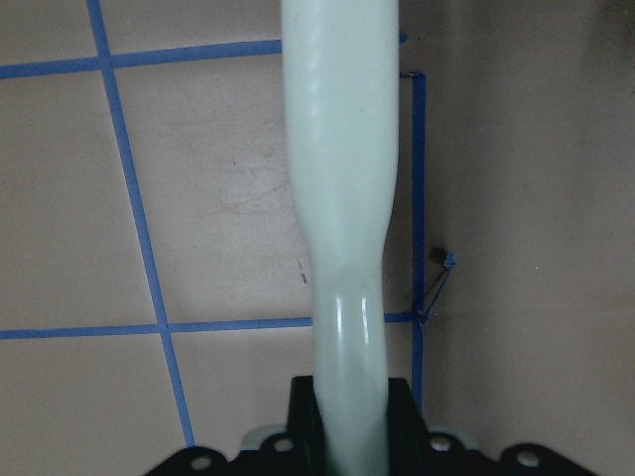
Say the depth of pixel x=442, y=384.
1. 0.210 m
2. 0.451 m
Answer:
2. 0.451 m
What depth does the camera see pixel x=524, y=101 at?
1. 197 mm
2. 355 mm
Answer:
2. 355 mm
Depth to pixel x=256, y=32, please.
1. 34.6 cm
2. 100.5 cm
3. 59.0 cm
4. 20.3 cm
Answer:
1. 34.6 cm
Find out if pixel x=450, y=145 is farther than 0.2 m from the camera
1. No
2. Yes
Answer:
2. Yes
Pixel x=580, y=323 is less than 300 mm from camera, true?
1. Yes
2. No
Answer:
2. No
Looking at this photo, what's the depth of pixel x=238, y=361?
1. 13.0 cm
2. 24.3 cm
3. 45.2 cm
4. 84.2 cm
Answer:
3. 45.2 cm
